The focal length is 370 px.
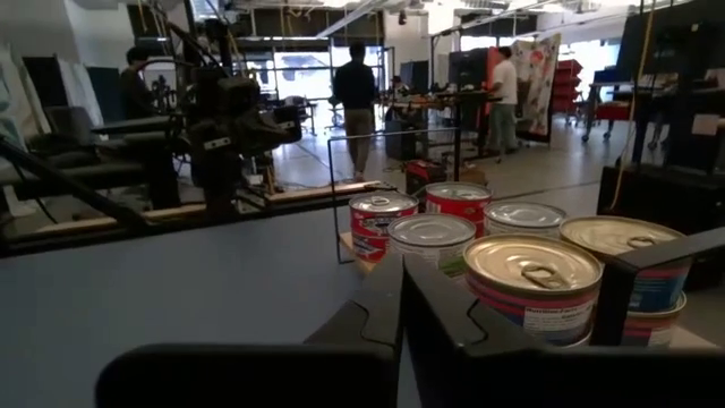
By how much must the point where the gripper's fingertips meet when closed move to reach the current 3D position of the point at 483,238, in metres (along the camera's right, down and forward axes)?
(0.079, 0.006, 0.172)

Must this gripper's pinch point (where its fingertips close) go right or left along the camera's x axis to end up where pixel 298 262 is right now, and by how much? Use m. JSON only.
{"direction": "left", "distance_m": 0.111}

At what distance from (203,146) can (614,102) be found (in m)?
6.35

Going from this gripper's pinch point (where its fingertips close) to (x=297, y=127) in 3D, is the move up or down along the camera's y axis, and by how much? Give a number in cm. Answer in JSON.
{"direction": "up", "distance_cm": 15.3}

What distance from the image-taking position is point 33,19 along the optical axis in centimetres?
408.0

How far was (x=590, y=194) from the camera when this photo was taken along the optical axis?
3.36 meters

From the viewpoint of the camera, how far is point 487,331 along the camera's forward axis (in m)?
0.06

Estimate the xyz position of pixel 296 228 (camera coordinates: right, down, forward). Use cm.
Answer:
(-12.9, 4.0, 67.9)

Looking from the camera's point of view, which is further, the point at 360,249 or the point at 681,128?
the point at 681,128

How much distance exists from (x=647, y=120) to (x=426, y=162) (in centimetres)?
165.3

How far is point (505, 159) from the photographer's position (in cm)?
483.3

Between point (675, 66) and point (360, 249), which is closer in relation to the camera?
point (360, 249)

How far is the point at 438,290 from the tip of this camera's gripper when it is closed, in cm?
3.1

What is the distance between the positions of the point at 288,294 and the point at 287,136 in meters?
0.22

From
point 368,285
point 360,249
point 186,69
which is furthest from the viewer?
point 186,69

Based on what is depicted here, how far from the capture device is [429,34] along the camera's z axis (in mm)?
5470

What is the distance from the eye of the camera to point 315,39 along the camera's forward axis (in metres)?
5.26

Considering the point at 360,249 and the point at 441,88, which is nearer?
the point at 360,249

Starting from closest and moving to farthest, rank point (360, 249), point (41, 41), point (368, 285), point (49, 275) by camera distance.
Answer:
point (368, 285) → point (360, 249) → point (49, 275) → point (41, 41)

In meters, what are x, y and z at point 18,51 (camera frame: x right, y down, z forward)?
(-3.856, -1.723, 4.051)

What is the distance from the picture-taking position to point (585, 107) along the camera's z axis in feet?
18.17

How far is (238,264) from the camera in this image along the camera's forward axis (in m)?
0.55

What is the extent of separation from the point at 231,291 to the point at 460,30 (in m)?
5.87

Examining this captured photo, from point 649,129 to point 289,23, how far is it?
459.3 centimetres

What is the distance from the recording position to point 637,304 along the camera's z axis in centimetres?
24.7

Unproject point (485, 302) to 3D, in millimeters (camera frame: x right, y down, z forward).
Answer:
(76, 60, 232)

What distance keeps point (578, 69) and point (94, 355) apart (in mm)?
6534
